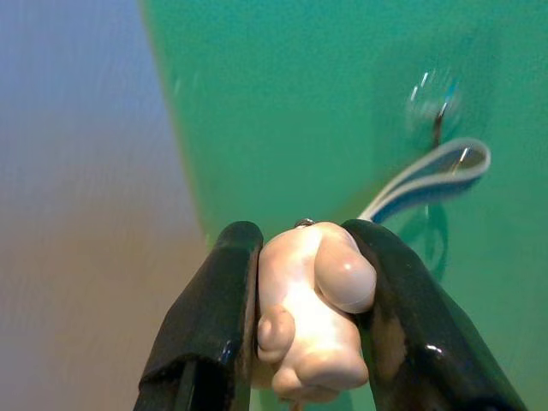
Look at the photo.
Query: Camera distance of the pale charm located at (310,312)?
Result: About 71 millimeters.
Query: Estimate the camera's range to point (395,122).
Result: About 119 millimeters.
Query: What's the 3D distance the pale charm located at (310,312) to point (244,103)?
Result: About 68 millimeters.
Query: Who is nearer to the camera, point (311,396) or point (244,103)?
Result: Point (311,396).
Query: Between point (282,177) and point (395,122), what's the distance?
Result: About 43 millimeters.
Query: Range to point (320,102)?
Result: About 112 millimeters.
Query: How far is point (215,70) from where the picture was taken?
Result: About 104 millimeters.
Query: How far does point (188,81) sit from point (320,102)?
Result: About 41 millimeters.
